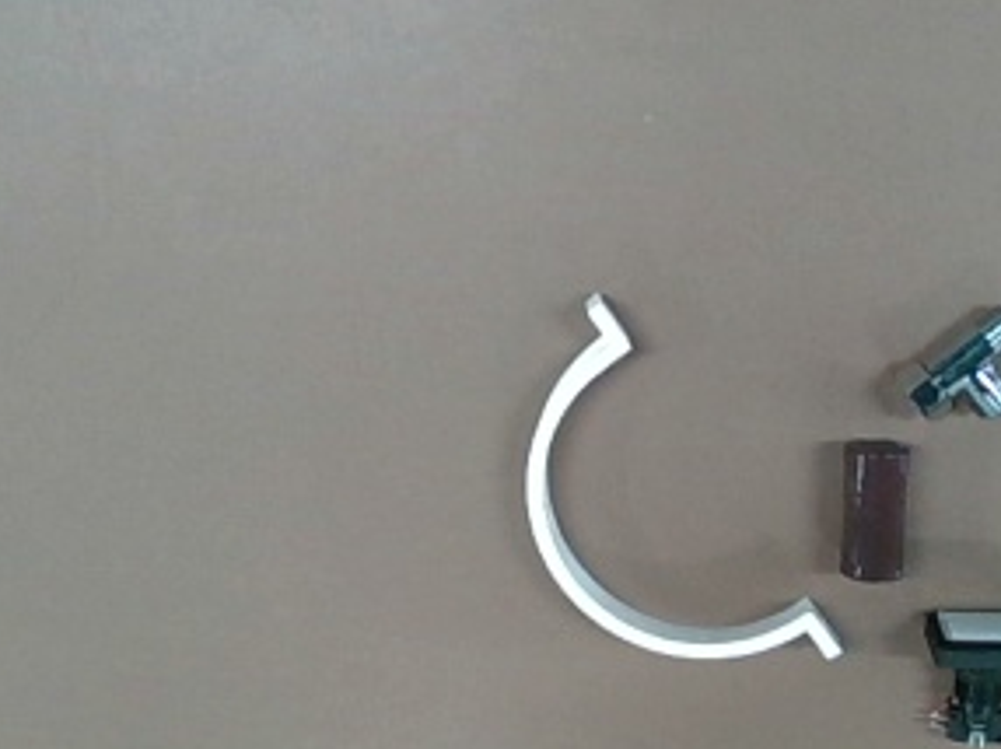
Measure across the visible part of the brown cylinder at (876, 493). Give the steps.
Physical size ≈ 6.3 cm
Edge pixels: (873, 580), (878, 443)
Apparent size = √((878 - 873)² + (580 - 443)²) = 137 px
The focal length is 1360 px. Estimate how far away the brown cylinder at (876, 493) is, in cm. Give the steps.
Depth = focal length · physical size / apparent size = 1360 · 6.3 / 137 = 62.5 cm
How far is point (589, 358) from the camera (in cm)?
61.5
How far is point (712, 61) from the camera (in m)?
0.603
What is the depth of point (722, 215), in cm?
61.6
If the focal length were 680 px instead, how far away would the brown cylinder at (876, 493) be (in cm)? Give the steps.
Depth = focal length · physical size / apparent size = 680 · 6.3 / 137 = 31.3 cm
